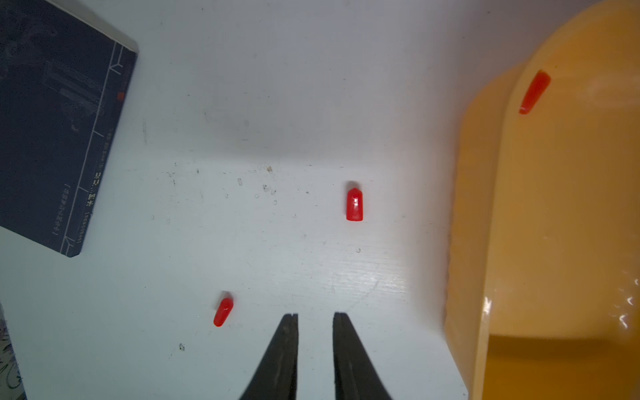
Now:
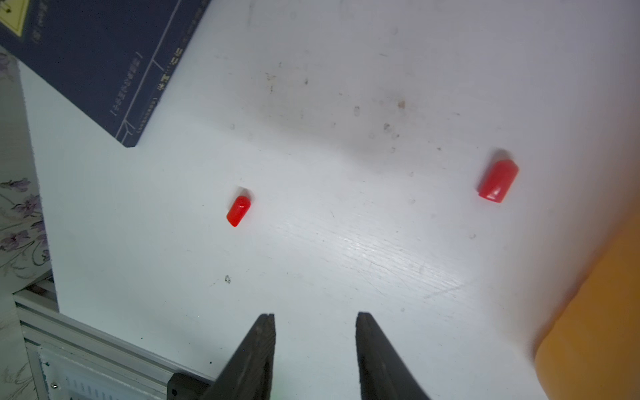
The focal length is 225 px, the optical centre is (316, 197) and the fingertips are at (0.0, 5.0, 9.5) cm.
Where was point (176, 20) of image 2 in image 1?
[90, 155]
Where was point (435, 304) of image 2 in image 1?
[356, 316]
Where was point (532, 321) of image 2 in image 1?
[433, 306]
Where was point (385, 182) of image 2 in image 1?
[279, 227]
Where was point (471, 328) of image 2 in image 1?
[391, 328]
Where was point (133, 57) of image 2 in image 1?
[63, 188]
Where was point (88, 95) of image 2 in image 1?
[31, 225]
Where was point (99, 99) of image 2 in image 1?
[41, 226]
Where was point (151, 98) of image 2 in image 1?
[83, 213]
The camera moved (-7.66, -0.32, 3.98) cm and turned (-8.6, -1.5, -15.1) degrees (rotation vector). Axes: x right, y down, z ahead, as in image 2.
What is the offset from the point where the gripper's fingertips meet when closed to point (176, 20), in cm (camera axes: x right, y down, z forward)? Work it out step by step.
Same point in image 1: (90, 155)
Lens distortion: small
Without the rotation = (90, 155) rotated by (8.6, 1.5, 15.1) degrees = (112, 61)
Parallax in x = 112 − 176 = -64 px
Pixels from centre = 112 − 316 = -204 px
Depth = (focal length × move right − pixels from centre × move ahead) ÷ parallax = (225 × (-7.66) − (-204) × 3.98) ÷ (-64) = (-1723.5 − (-811.92)) ÷ (-64) = -911.58 ÷ (-64) = 14.2 cm
Right of the camera ≈ -8.9 cm
Down from the camera ≈ -10.5 cm
Offset = (right, down, depth) − fingertips = (-8.9, -10.5, 14.2) − (0.0, 5.0, 9.5) = (-8.9, -15.5, 4.7) cm
If I closed now, would that point be between the fingertips? no
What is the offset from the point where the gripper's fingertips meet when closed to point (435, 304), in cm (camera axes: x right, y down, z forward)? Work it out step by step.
Same point in image 1: (356, 316)
Lens distortion: small
Without the rotation = (356, 316) rotated by (8.6, 1.5, 15.1) degrees = (333, 283)
Parallax in x = 333 − 435 = -102 px
Pixels from centre = 333 − 316 = 17 px
Depth = (focal length × move right − pixels from centre × move ahead) ÷ parallax = (225 × (-7.66) − 17 × 3.98) ÷ (-102) = (-1723.5 − 67.66) ÷ (-102) = -1791.16 ÷ (-102) = 17.6 cm
Right of the camera ≈ 9.4 cm
Down from the camera ≈ 7.9 cm
Offset = (right, down, depth) − fingertips = (9.4, 7.9, 17.6) − (0.0, 5.0, 9.5) = (9.4, 2.9, 8.1) cm
If I closed now, would that point be between the fingertips? no
